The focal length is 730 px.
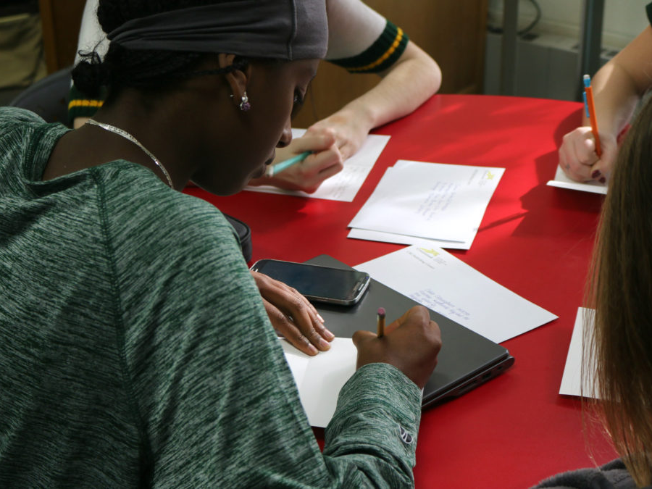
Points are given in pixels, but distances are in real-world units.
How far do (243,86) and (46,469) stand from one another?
45 cm

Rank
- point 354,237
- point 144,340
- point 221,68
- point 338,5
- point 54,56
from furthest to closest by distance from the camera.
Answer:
point 54,56 → point 338,5 → point 354,237 → point 221,68 → point 144,340

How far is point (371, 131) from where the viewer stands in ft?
5.44

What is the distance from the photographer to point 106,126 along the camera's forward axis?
2.68 feet

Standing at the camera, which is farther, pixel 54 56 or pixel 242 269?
pixel 54 56

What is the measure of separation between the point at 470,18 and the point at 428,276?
2598 mm

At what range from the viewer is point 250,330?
630 mm

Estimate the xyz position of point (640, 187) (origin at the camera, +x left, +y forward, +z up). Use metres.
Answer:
(-0.28, 0.66, 0.05)

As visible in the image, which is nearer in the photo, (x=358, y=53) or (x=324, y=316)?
(x=324, y=316)

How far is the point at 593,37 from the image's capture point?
2827 mm

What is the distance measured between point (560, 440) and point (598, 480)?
0.40 ft

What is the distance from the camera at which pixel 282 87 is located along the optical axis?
2.84 feet

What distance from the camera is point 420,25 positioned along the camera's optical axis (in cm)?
320

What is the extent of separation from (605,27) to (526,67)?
1.39 ft

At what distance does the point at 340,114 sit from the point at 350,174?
0.18 meters

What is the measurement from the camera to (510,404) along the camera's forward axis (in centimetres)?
87

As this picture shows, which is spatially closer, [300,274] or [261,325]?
[261,325]

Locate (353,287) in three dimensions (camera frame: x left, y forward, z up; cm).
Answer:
(-4, 105, -6)

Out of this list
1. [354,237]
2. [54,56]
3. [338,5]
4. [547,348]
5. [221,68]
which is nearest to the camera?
[221,68]

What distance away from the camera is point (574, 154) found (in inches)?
53.4

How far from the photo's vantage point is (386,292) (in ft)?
3.52

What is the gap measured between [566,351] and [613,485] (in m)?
0.28

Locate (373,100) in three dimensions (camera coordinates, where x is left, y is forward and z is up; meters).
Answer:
(-0.11, 1.65, 0.33)
